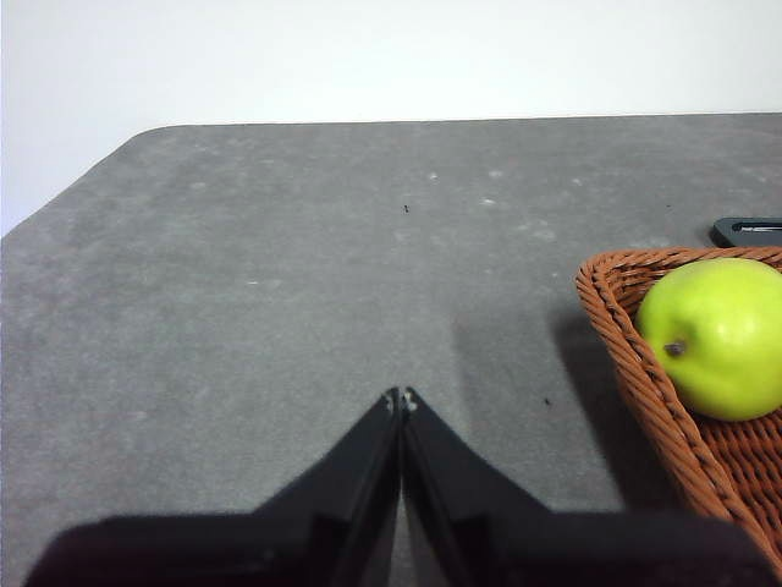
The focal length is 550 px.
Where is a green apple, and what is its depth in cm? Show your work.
Position in the image: (720, 336)
Endpoints: (708, 259), (708, 416)
Size in the image = 416 - 259 = 157 px
Actual size ≈ 7.0 cm
Depth = focal length * actual size / size in the image = 550 * 7.0 / 157 = 24.5 cm
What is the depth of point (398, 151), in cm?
63.1
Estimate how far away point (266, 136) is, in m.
0.683
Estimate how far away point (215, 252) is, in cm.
43.5
